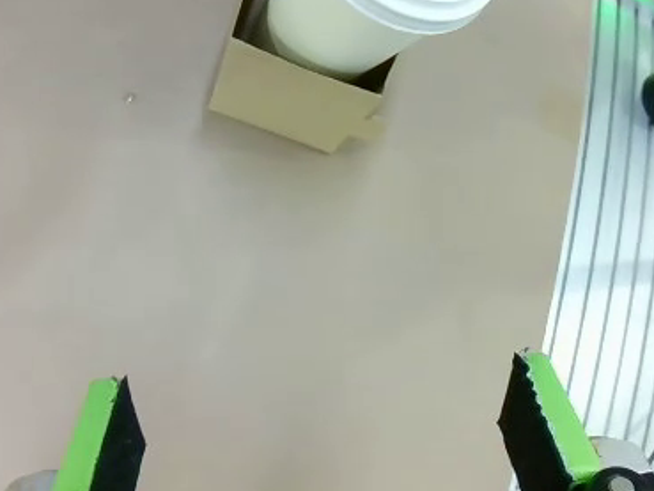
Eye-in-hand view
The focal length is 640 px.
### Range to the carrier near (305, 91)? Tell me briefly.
Estimated at 0.320 meters.

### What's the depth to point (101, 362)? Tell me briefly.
Maybe 0.336 meters.

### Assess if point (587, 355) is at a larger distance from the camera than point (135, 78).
Yes.

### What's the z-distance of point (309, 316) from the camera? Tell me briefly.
Depth: 0.376 meters.

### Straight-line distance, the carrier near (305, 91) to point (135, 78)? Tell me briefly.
roughly 0.120 meters

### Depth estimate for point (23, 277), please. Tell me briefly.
Maybe 0.332 meters.

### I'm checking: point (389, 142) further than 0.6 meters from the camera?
No.

